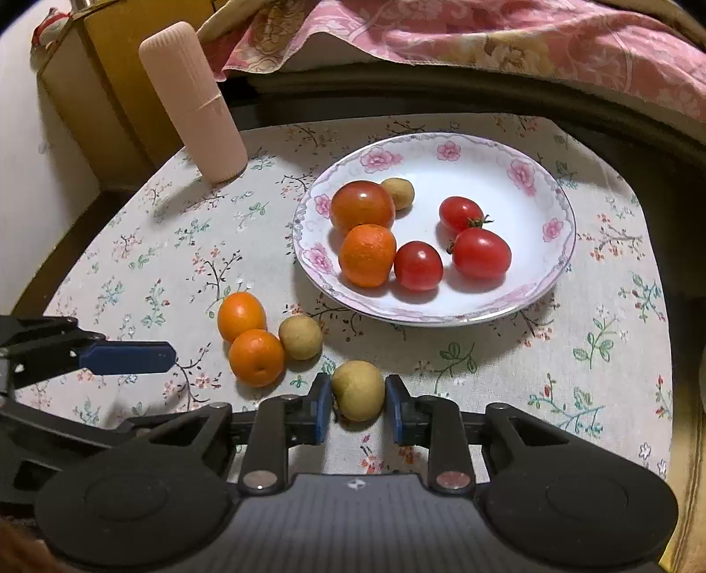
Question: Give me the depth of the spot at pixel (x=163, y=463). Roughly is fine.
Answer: ~2 inches.

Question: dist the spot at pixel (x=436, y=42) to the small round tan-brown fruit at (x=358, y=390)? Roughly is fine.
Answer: ~10 inches.

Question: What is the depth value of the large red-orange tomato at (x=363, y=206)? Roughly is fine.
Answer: ~7 inches.

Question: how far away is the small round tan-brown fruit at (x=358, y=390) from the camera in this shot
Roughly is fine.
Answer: ~5 inches.

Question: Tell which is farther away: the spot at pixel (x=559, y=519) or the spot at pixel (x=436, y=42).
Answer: The spot at pixel (x=436, y=42).

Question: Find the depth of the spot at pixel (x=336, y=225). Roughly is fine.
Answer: ~8 inches.

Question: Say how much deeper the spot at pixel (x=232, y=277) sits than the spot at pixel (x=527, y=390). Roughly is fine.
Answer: ~3 inches.

